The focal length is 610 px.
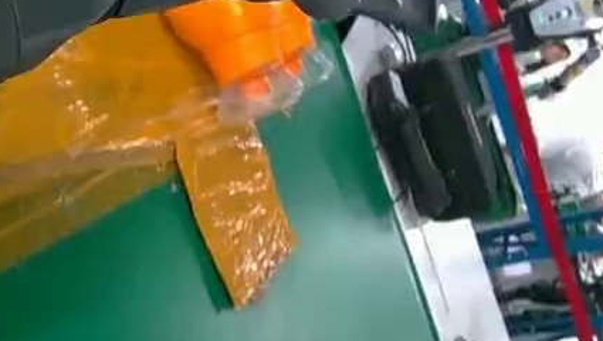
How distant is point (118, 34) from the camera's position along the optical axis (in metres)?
0.355

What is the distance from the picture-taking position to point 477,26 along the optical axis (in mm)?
2323

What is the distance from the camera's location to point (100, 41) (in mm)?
335

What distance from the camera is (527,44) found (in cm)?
341.6
